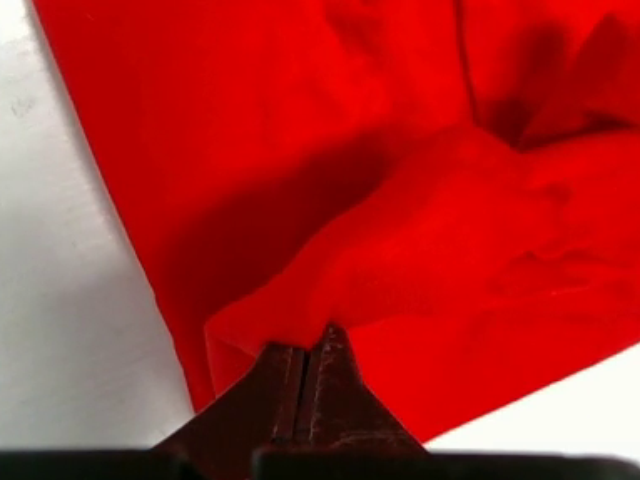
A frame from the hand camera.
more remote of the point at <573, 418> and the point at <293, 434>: the point at <573, 418>
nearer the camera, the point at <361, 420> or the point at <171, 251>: the point at <361, 420>
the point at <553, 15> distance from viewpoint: 0.25 m
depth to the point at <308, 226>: 0.23 m
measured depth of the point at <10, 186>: 0.18 m
